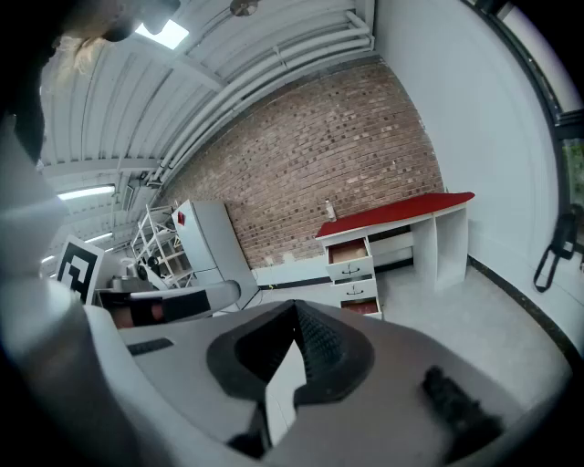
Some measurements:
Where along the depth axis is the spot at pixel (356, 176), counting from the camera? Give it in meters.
1.306 m

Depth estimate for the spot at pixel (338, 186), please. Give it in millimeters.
1391 mm

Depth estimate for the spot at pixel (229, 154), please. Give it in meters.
1.683 m

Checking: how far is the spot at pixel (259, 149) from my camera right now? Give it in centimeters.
153.9 cm

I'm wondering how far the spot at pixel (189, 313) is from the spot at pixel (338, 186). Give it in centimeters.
151.9 cm

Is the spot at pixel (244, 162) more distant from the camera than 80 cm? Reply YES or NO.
YES

